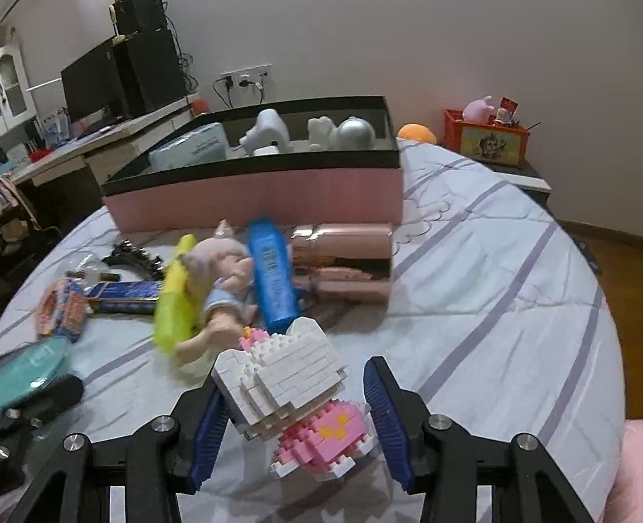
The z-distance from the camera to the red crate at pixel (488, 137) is 101.2 cm.
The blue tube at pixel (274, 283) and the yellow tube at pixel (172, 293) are 6.0 cm apart.
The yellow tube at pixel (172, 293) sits 16.5 cm from the camera.
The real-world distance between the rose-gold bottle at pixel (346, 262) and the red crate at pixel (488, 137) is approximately 116.5 cm.
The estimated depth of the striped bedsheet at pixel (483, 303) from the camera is 16.3 cm.
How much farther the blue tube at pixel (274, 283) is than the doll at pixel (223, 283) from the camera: 2.6 cm.
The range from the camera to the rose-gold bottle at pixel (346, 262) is 15.5 cm.
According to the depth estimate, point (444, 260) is 19.5 cm from the camera.
